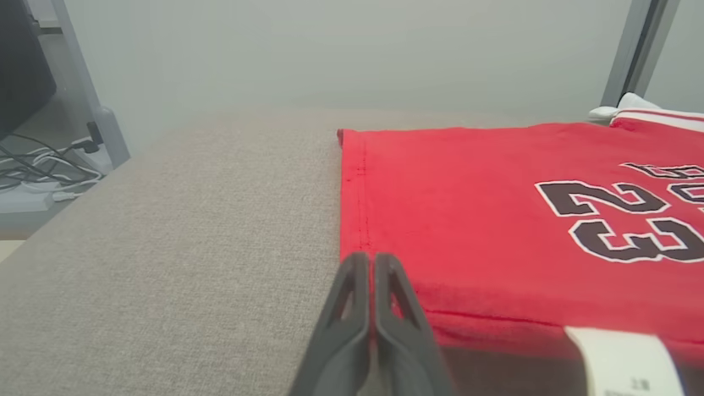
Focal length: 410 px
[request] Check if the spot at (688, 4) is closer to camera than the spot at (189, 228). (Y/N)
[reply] N
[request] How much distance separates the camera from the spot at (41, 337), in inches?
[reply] Roughly 8.5 inches
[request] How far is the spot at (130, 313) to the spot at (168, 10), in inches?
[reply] Roughly 26.4 inches
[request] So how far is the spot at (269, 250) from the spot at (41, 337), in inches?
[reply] Roughly 4.9 inches
